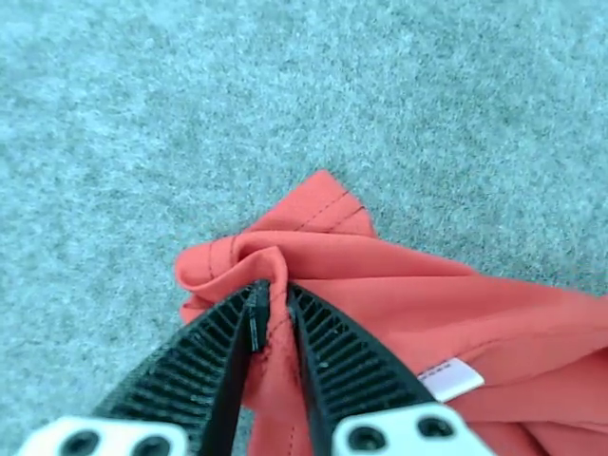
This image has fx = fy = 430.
depth to the spot at pixel (578, 428): 14.2 cm
camera range to the small white tag located at (455, 380): 12.6 cm
lens-to-spot at pixel (51, 302) distance: 12.9 cm
depth at the spot at pixel (90, 303): 13.1 cm
measured depth of the spot at pixel (593, 379): 13.9 cm
the spot at pixel (109, 346) z distance from camera: 13.2 cm
depth to the spot at pixel (51, 231): 13.0 cm
estimated 3D distance, the small white tag located at (455, 380) to the spot at pixel (51, 302): 12.1 cm
